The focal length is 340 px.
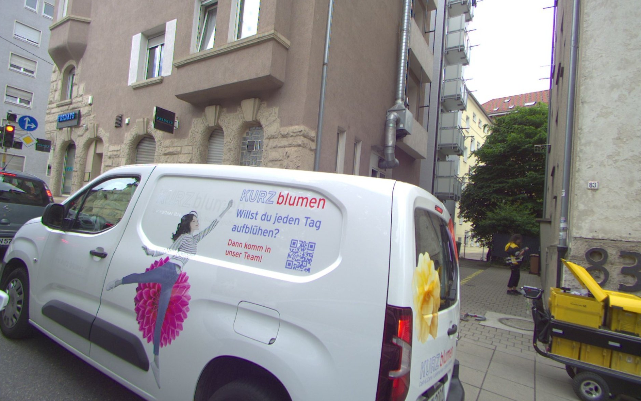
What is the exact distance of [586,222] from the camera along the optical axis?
4766 mm

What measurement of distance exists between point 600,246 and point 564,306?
1.48 meters

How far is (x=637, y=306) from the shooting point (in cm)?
347

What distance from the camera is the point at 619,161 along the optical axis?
4636 millimetres

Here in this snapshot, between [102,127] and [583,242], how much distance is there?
14836 mm

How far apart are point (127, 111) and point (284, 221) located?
41.5ft

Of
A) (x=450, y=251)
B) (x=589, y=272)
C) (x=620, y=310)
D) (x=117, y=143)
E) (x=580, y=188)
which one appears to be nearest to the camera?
(x=450, y=251)

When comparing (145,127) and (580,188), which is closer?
(580,188)

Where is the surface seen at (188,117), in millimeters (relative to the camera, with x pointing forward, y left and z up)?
(10087, 3911, 2368)

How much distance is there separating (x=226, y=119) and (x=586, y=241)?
8.16m

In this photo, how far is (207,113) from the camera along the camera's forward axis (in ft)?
31.0

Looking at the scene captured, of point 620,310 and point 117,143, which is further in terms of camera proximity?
point 117,143

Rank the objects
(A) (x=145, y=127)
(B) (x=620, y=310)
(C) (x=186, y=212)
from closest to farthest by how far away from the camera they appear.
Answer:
(C) (x=186, y=212), (B) (x=620, y=310), (A) (x=145, y=127)

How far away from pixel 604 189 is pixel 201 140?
29.9 ft

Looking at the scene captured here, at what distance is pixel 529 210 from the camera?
1809 centimetres

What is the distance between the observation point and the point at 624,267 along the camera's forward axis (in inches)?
174

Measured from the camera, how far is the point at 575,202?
498 centimetres

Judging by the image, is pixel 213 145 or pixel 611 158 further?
pixel 213 145

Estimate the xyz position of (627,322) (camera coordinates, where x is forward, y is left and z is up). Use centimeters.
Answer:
(356, -332, -127)

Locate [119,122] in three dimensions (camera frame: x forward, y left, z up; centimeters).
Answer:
(1222, 721, 268)

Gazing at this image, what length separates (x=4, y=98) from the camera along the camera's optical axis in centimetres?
2818

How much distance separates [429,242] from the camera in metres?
1.74

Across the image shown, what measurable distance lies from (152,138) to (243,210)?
433 inches
